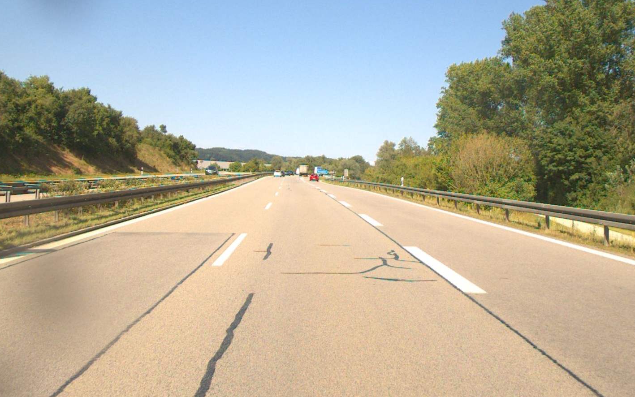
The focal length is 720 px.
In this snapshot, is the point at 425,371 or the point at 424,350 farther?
the point at 424,350

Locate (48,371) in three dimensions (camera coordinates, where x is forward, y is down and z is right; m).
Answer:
(5.62, 1.26, -2.07)

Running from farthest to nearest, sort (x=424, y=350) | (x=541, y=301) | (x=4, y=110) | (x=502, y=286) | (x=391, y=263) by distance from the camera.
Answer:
(x=4, y=110), (x=391, y=263), (x=502, y=286), (x=541, y=301), (x=424, y=350)

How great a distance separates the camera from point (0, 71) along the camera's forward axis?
73.3 m

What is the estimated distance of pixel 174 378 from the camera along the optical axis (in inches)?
216

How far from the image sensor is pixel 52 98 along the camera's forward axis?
7371 centimetres

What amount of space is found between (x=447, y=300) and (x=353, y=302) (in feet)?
3.80

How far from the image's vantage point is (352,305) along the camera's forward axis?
8.47 m

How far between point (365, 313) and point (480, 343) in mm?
1603

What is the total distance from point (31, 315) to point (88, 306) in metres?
0.63

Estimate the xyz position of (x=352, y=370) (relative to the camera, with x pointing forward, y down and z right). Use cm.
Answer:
(575, 129, 27)

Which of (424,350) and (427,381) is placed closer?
(427,381)

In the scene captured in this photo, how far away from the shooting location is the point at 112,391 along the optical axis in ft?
16.7

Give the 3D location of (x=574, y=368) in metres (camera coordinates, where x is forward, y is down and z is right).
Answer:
(5.79, 1.29, 2.04)

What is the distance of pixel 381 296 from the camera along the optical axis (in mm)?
9139

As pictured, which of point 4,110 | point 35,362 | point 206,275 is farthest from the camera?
point 4,110

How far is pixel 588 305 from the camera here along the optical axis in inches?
337

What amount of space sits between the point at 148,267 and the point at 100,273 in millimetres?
866

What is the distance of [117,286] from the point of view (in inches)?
380

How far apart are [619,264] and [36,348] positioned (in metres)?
10.2

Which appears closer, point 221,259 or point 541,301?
point 541,301

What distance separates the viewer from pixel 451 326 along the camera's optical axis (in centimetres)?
739

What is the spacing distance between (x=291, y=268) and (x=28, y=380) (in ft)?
22.2
